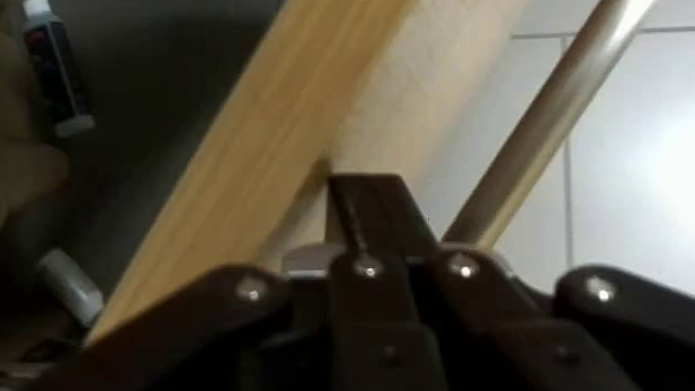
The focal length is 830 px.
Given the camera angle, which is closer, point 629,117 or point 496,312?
point 496,312

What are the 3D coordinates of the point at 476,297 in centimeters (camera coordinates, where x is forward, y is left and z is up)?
(12.5, -1.8, -1.4)

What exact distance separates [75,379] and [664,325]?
0.08 metres

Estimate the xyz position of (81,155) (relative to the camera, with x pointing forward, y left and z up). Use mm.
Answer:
(992, 328, 49)

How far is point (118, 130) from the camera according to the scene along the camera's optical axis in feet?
3.23

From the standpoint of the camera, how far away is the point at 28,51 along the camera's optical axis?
37.47 inches

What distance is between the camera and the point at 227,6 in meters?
0.96

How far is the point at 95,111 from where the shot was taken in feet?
3.24

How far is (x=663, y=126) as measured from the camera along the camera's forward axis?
913mm

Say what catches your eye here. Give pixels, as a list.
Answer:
- handle (614, 17)

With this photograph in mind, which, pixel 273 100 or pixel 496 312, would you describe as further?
pixel 273 100

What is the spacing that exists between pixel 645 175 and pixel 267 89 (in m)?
0.81

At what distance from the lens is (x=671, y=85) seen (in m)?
0.91

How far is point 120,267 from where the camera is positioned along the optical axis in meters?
1.00

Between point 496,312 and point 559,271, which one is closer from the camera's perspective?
point 496,312

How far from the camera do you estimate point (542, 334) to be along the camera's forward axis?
109 millimetres

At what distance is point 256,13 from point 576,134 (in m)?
0.37

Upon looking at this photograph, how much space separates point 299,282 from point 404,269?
0.02 m
